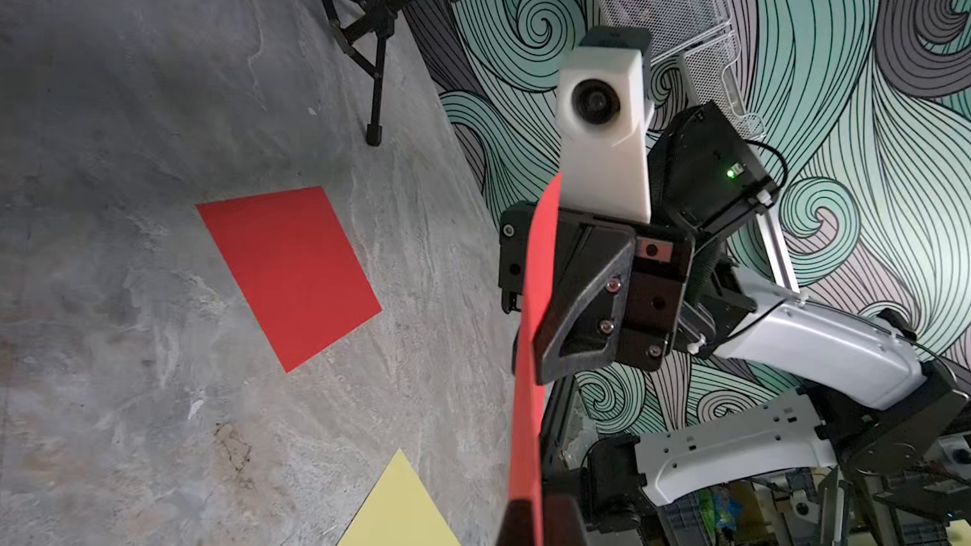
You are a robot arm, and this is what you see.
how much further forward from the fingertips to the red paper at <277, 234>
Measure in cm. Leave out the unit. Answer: 25.1
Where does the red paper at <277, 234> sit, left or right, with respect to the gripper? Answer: left
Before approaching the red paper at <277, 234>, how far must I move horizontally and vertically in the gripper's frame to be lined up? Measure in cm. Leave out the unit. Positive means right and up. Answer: [-20.5, -3.7]
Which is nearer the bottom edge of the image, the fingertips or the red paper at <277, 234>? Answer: the fingertips
